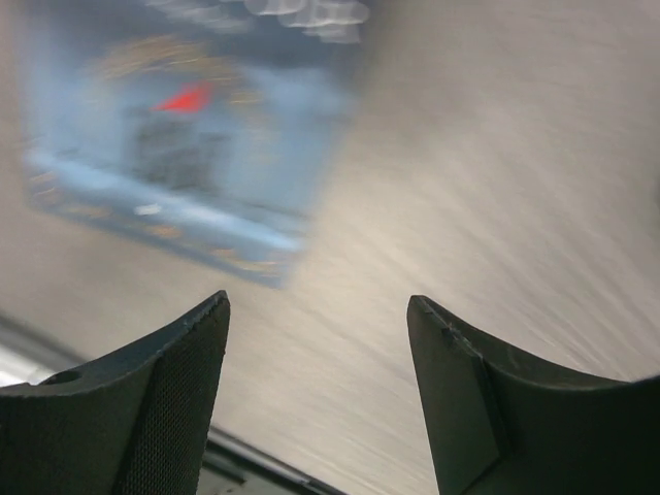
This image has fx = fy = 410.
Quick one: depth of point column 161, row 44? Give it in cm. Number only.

17.3

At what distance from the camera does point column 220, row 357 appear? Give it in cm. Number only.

13.5

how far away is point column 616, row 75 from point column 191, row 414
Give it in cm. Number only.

23.2

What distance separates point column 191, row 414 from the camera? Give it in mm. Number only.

104

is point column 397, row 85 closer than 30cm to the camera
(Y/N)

Y

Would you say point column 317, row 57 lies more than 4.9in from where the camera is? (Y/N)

Y

